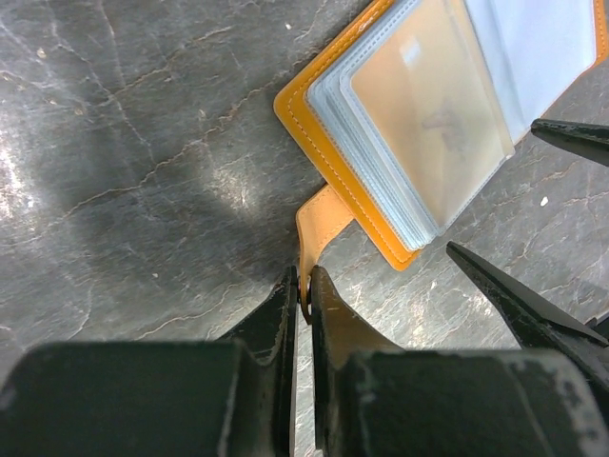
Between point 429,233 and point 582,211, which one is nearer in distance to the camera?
point 429,233

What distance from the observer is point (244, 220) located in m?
0.134

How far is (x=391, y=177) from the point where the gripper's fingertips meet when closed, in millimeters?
53

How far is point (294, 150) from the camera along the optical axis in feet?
0.442

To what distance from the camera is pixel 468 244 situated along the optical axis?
0.684ft

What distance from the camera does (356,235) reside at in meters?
0.164

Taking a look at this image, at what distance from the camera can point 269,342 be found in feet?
0.256

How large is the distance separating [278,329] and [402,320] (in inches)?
5.16

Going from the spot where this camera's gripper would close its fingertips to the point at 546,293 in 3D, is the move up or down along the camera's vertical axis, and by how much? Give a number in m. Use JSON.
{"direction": "down", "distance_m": 0.029}

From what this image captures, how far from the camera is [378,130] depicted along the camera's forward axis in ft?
0.453

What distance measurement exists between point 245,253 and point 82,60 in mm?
77

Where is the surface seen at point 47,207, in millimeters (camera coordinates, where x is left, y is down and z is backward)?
(73, -6, -103)

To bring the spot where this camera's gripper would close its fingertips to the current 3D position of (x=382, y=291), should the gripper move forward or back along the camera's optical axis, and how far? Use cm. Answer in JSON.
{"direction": "forward", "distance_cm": 3.6}

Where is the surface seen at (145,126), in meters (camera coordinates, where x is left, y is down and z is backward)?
(0.048, -0.030, -0.108)

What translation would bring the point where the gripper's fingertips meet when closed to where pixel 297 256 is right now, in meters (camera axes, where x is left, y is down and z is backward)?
(0.003, -0.009, -0.002)

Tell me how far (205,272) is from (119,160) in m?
0.047

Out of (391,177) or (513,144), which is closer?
(391,177)

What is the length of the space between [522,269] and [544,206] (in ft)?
0.147

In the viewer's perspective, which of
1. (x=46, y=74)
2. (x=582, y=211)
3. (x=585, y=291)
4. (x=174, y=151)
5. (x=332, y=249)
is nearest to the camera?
(x=46, y=74)

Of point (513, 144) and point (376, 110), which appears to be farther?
point (513, 144)

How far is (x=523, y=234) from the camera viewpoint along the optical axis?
0.235 metres

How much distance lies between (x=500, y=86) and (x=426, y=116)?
0.151ft

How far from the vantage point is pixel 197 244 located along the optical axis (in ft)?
0.421

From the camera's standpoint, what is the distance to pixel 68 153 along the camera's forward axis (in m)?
0.101

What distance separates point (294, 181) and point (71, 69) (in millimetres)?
75

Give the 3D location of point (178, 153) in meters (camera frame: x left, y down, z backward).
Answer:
(0.041, -0.023, -0.115)

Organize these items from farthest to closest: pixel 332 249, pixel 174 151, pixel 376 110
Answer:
pixel 332 249 > pixel 376 110 > pixel 174 151
